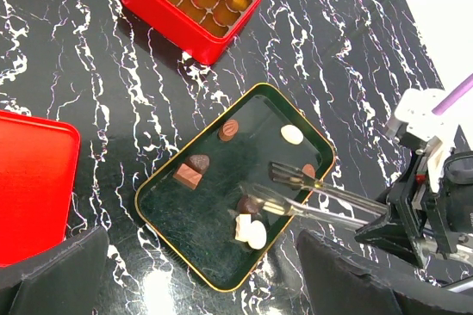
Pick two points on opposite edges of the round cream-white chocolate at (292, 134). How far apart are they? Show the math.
Actual span: about 3.7 cm
Edge pixels: (284, 126), (300, 142)
Span in pixels = sqrt((300 - 284)^2 + (142 - 126)^2) = 23 px
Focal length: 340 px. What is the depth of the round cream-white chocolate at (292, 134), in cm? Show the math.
Distance = focal length * actual span / span in pixels = 340 * 3.7 / 23 = 54.7 cm
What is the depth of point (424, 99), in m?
0.266
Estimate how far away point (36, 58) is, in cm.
45.4
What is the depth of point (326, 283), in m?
0.121
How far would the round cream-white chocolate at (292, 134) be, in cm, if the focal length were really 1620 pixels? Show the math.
Distance = focal length * actual span / span in pixels = 1620 * 3.7 / 23 = 260.6 cm
